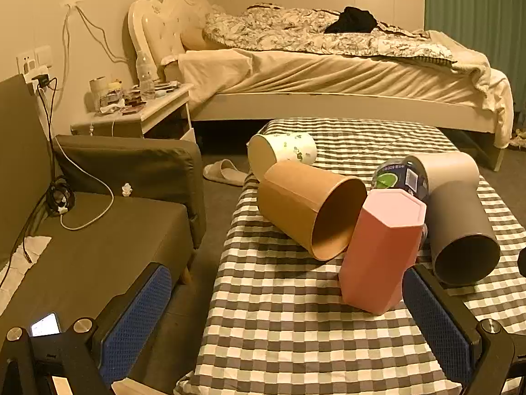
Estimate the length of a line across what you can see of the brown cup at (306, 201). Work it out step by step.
Physical size ≈ 7.3 cm
Edges: (293, 240), (319, 168)
Apparent size = √((319 − 293)² + (240 − 168)²) = 77 px
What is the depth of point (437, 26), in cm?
226.0
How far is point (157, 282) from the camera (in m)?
0.092
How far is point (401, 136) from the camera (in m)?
0.532
